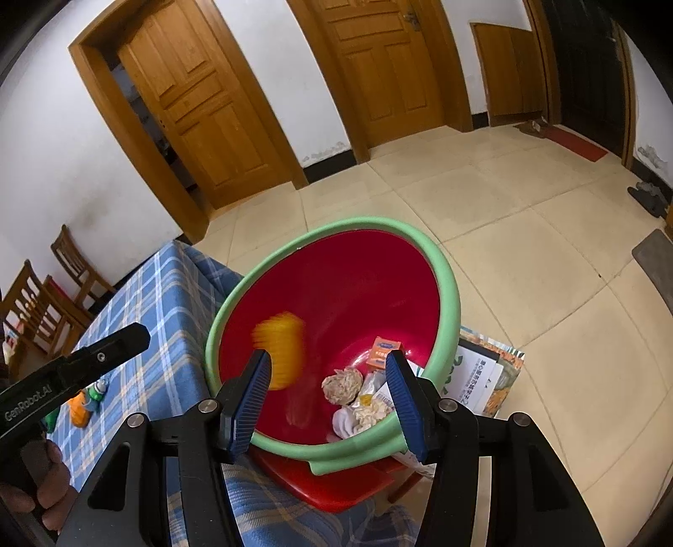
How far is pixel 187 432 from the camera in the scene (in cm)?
5.9

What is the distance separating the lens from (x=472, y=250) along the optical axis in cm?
85.0

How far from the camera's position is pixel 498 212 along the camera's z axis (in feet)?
3.001

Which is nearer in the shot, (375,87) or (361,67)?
(361,67)

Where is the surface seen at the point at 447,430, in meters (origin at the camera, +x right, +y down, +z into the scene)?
(0.035, 0.043, 0.065)

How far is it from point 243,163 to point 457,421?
200.9cm

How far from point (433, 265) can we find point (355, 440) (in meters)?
0.137

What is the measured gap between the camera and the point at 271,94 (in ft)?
3.823

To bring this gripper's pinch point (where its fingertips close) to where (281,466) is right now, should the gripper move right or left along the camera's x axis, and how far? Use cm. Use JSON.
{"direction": "left", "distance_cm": 4.3}

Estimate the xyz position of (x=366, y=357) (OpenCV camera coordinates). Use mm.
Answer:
(58, 115, 418)

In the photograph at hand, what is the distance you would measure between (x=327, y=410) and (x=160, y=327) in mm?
270

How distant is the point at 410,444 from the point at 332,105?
168.1 cm

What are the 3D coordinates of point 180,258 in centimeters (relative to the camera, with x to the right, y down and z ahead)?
(-24.7, -4.8, 37.6)

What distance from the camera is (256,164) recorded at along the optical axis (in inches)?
66.92

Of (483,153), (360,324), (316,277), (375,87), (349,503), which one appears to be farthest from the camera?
(375,87)

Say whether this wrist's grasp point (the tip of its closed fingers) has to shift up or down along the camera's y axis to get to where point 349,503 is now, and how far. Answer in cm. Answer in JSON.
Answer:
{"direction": "down", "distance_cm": 14.3}

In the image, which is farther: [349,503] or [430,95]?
[430,95]

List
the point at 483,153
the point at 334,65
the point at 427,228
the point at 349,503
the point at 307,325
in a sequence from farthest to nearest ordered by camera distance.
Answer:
the point at 483,153
the point at 334,65
the point at 427,228
the point at 307,325
the point at 349,503

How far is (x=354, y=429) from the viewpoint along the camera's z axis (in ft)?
1.052

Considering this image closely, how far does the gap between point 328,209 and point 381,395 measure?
116.3 centimetres

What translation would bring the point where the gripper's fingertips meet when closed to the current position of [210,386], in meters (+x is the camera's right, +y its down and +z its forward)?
(-0.108, 0.051, 0.074)

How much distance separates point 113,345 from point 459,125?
2.173 m

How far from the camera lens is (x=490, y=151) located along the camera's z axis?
48.41 inches

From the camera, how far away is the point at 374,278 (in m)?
0.323

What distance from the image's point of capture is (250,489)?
0.126 m

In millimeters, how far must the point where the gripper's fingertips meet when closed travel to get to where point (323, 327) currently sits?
260

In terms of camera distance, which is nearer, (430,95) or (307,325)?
(307,325)
